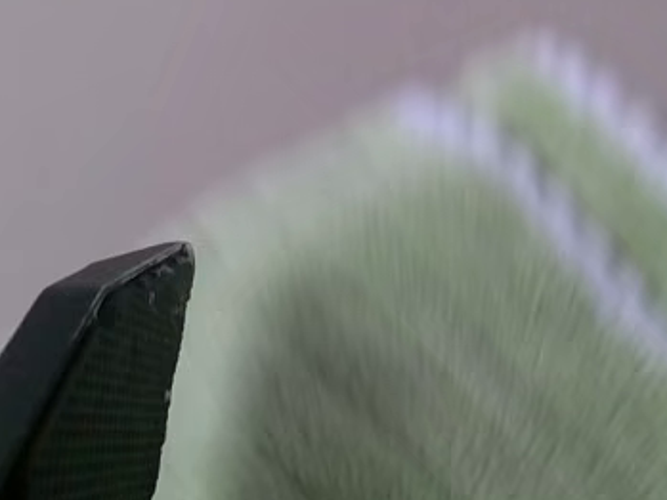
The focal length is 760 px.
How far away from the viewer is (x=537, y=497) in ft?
0.32

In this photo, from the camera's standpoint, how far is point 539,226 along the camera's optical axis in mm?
111

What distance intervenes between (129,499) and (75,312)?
2.1 cm

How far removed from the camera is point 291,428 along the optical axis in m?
0.11

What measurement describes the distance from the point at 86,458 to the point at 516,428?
0.184 ft

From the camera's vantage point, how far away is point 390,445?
0.10 metres

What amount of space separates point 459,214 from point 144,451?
0.06 metres

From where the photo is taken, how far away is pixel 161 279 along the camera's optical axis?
9.0 centimetres

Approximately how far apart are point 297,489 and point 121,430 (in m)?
0.03

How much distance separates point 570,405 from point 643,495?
0.01 m

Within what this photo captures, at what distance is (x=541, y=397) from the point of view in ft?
0.34

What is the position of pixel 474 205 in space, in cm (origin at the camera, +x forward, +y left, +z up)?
(11.3, -2.1, 0.7)

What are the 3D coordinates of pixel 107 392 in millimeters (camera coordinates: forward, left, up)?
(74, 22, -14)

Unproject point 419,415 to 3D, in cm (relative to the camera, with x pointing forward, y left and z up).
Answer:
(10.4, -1.2, -2.3)

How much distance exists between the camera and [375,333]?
11.2cm

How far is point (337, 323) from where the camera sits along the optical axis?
0.379 feet

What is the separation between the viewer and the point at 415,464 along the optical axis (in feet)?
0.33
